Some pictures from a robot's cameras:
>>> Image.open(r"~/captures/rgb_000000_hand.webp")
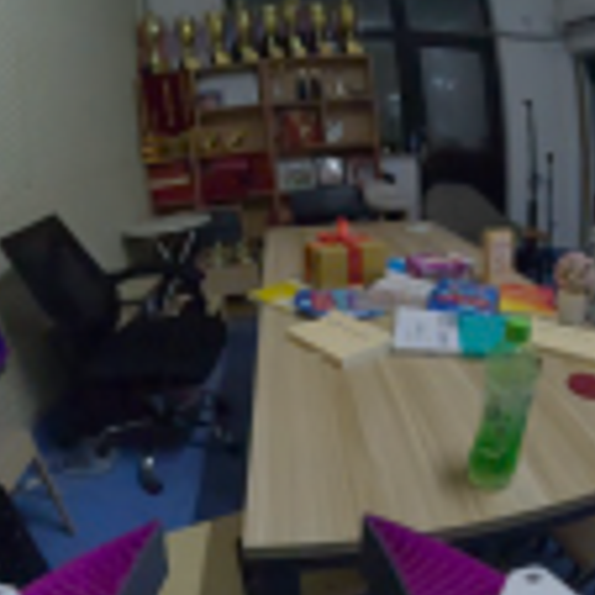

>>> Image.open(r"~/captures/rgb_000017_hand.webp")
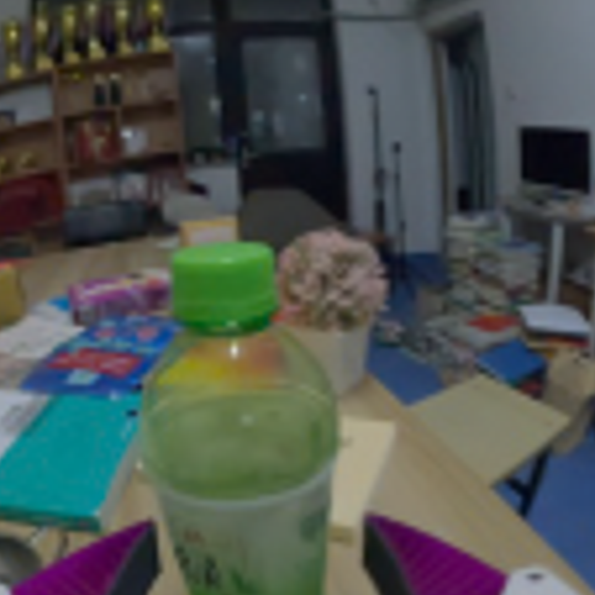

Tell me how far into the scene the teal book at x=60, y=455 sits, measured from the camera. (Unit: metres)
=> The camera depth at the teal book at x=60, y=455 is 0.34 metres.
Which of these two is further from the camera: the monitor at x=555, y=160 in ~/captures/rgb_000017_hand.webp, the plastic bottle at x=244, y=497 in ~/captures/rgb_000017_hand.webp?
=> In terms of distance to the camera, between the monitor at x=555, y=160 in ~/captures/rgb_000017_hand.webp and the plastic bottle at x=244, y=497 in ~/captures/rgb_000017_hand.webp the larger belongs to the monitor.
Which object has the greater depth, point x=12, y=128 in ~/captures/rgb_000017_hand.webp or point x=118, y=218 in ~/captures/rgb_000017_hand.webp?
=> Depth comparison of point x=12, y=128 in ~/captures/rgb_000017_hand.webp and point x=118, y=218 in ~/captures/rgb_000017_hand.webp: the farther is point x=12, y=128 in ~/captures/rgb_000017_hand.webp.
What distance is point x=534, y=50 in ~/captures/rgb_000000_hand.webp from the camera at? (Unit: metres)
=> Along the camera's viewing axis, point x=534, y=50 in ~/captures/rgb_000000_hand.webp is 3.26 metres out.
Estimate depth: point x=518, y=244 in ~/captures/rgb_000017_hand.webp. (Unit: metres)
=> The distance from the camera to point x=518, y=244 in ~/captures/rgb_000017_hand.webp is 1.99 metres.
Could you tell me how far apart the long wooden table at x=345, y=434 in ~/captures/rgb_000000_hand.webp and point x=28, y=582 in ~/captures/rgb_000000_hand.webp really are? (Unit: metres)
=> The long wooden table at x=345, y=434 in ~/captures/rgb_000000_hand.webp and point x=28, y=582 in ~/captures/rgb_000000_hand.webp sit about 0.90 metres from each other.
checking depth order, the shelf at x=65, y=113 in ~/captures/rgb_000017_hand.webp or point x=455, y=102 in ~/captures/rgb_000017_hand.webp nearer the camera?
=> Between the shelf at x=65, y=113 in ~/captures/rgb_000017_hand.webp and point x=455, y=102 in ~/captures/rgb_000017_hand.webp, the one that comes first in depth is the shelf at x=65, y=113 in ~/captures/rgb_000017_hand.webp.
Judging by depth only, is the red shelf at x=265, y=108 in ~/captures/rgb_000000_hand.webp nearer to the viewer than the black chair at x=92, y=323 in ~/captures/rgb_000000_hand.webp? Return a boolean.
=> false
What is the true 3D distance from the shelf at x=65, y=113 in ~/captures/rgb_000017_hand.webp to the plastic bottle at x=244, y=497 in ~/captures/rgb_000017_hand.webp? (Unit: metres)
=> The shelf at x=65, y=113 in ~/captures/rgb_000017_hand.webp and the plastic bottle at x=244, y=497 in ~/captures/rgb_000017_hand.webp sit about 3.10 metres from each other.
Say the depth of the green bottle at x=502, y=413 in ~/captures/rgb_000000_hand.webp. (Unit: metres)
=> The camera's distance to the green bottle at x=502, y=413 in ~/captures/rgb_000000_hand.webp comes out to 0.48 metres.
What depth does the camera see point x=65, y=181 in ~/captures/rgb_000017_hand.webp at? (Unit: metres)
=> The range from the camera to point x=65, y=181 in ~/captures/rgb_000017_hand.webp is 2.66 metres.
